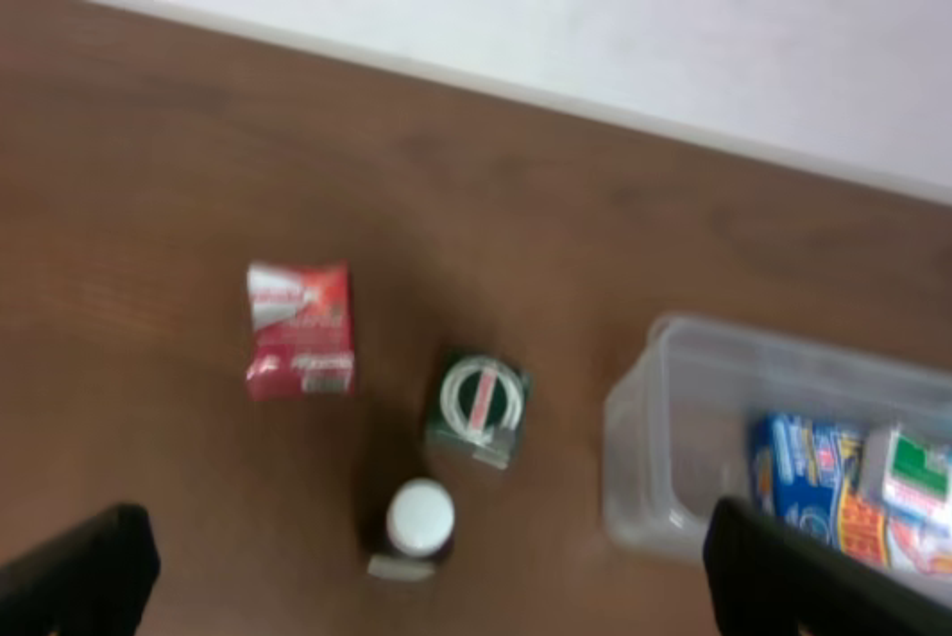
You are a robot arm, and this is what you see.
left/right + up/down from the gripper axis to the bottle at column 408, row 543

0.3 centimeters left; 13.2 centimeters down

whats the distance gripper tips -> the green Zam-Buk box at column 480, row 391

30.1 centimeters

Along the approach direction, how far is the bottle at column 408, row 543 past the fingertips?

12.1 centimeters

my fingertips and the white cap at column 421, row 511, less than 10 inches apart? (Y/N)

Y

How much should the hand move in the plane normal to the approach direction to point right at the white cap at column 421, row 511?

0.3 centimeters right; 12.4 centimeters down

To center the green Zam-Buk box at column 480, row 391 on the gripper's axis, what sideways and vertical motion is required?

4.3 centimeters right; 14.2 centimeters down

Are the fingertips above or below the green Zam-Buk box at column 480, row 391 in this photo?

below

